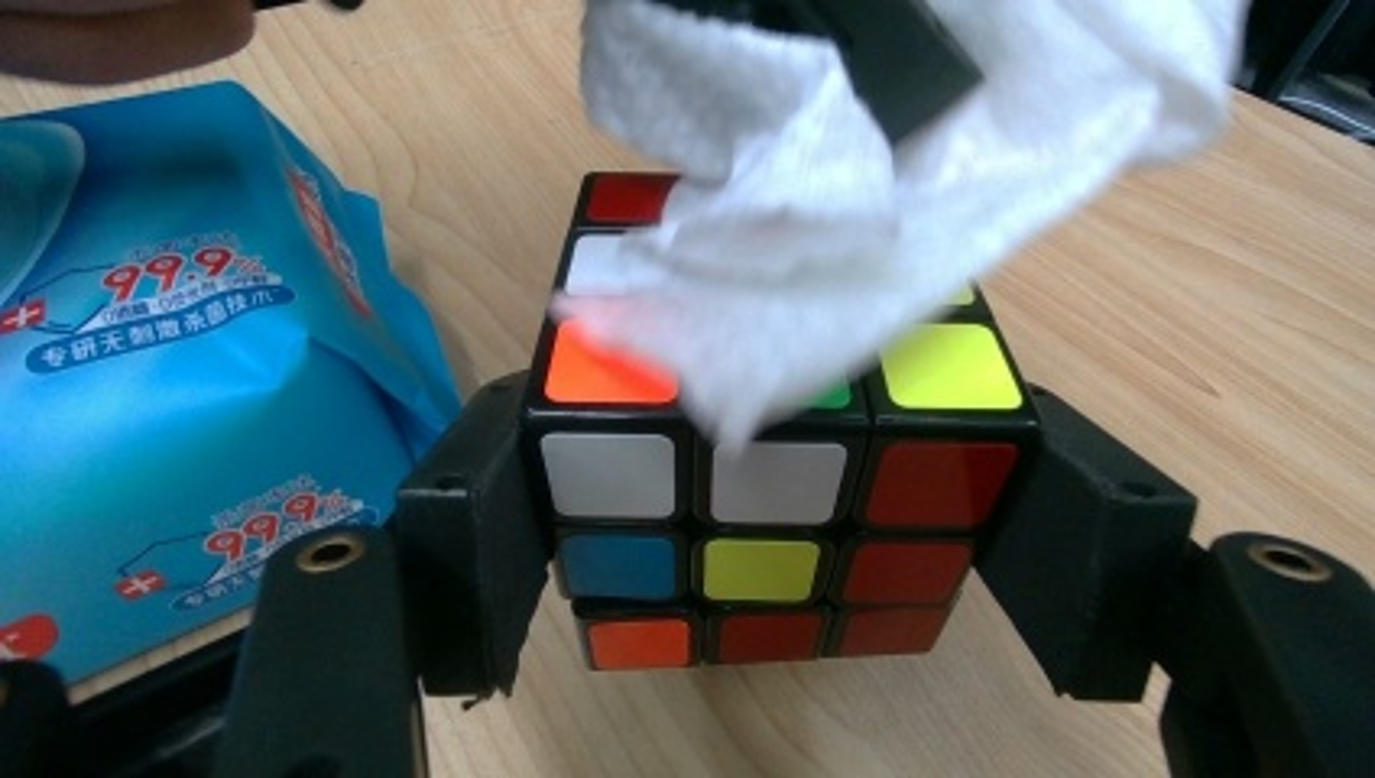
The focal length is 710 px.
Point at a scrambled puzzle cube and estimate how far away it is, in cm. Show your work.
Location: (779, 552)
Endpoints: (538, 502), (1020, 465)
Span in pixels = √((1020 - 538)² + (502 - 465)²) = 483 px
Actual span ≈ 4.9 cm
Depth = focal length · actual span / span in pixels = 710 · 4.9 / 483 = 7.2 cm
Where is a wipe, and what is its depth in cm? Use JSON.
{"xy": [831, 228], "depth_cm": 7.4}
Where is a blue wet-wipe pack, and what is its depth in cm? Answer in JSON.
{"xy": [231, 397], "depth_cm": 12.0}
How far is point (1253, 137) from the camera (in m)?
0.301
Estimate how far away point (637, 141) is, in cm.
9.3
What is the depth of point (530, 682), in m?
0.149
